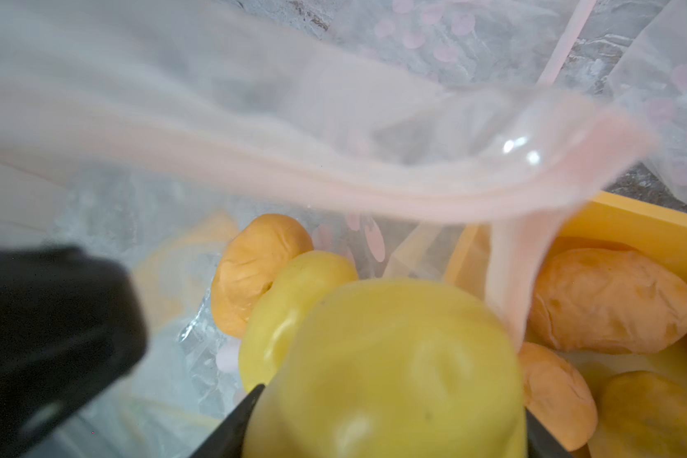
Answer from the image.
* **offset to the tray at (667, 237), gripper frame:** 16.7 centimetres to the right; 1.8 centimetres up; 8.4 centimetres forward.
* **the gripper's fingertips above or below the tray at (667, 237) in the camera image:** Below.
